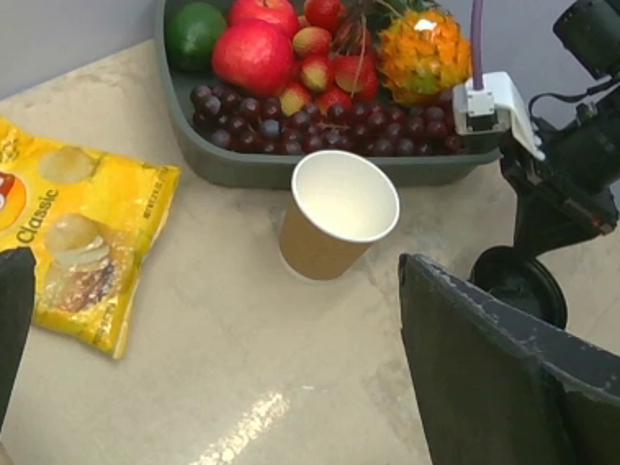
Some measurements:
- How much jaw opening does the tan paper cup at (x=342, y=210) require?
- 10.7 centimetres.
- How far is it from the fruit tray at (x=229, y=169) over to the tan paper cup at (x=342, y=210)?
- 10.9 centimetres.
